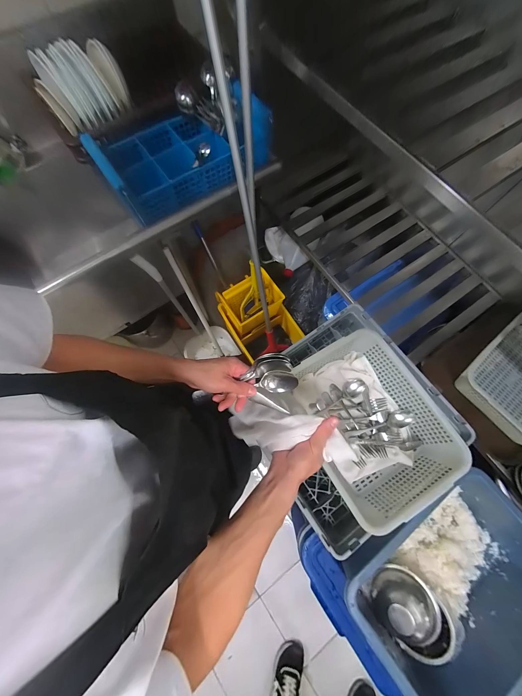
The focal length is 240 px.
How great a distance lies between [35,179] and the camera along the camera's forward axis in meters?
0.875

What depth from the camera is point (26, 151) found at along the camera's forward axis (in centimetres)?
79.5

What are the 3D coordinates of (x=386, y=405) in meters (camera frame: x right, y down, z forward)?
(0.348, 0.160, 0.673)

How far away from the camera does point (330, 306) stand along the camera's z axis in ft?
3.463

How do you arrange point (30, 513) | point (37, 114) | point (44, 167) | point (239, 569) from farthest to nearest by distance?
point (44, 167) → point (37, 114) → point (239, 569) → point (30, 513)

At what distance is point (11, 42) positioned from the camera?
2.051 feet

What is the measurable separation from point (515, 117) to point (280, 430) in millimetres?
744

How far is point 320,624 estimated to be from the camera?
108.1 cm

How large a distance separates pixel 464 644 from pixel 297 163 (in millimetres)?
1659

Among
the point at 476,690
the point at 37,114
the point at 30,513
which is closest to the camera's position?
the point at 30,513

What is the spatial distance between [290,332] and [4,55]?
125.5cm

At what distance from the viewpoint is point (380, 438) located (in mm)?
654

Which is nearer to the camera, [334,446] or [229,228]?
[334,446]

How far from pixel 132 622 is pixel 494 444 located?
0.979 meters

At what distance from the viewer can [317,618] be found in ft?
3.572

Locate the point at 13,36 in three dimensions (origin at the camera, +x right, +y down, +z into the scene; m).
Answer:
(-0.635, -0.797, 0.620)

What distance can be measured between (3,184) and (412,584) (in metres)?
1.748

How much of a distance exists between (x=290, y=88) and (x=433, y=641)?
1495 mm

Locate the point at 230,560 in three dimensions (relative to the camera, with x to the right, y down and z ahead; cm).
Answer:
(-4.1, 28.0, 31.9)

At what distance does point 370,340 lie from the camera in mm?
664

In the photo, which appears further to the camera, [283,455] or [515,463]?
[515,463]

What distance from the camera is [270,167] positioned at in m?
0.717

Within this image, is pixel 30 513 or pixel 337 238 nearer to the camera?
pixel 30 513
